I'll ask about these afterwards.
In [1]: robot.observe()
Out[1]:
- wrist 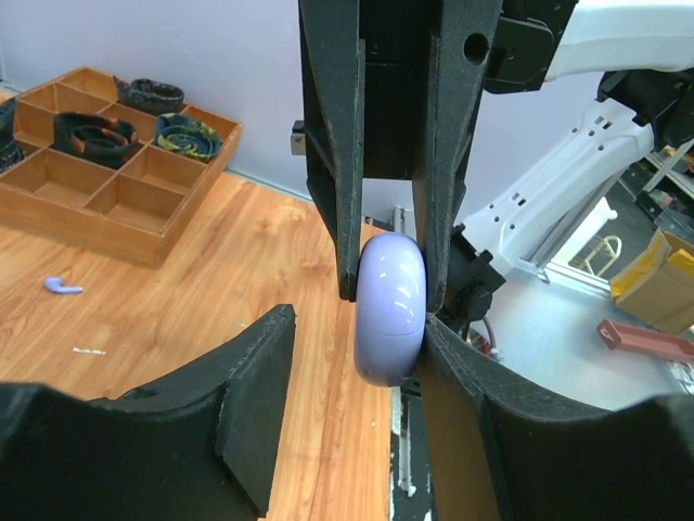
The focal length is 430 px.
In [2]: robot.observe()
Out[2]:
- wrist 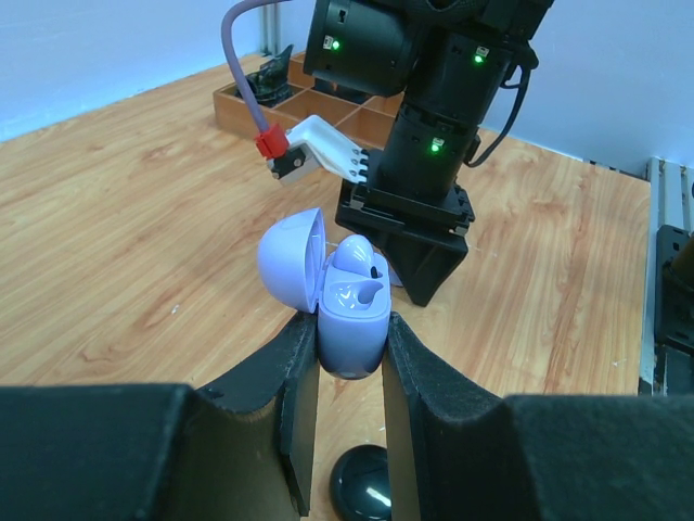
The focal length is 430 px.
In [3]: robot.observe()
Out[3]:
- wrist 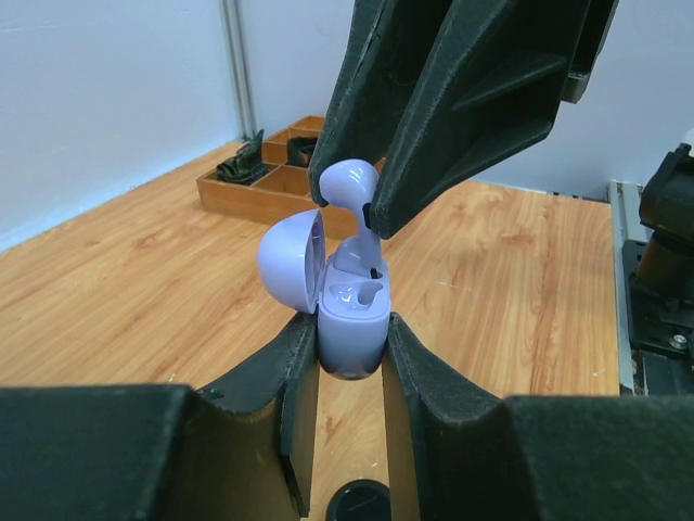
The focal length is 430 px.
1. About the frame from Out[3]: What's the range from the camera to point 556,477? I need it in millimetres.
30mm
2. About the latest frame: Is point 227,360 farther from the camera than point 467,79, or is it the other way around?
point 227,360
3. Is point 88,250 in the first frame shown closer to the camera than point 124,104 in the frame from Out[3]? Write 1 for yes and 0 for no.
1
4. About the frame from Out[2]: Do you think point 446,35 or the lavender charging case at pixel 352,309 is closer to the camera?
the lavender charging case at pixel 352,309
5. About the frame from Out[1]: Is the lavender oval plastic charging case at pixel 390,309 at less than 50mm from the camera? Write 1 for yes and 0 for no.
0
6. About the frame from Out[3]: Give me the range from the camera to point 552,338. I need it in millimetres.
401mm
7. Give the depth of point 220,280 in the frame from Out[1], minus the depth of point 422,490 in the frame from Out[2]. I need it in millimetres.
436mm
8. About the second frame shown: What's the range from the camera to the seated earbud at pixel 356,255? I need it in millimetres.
132mm
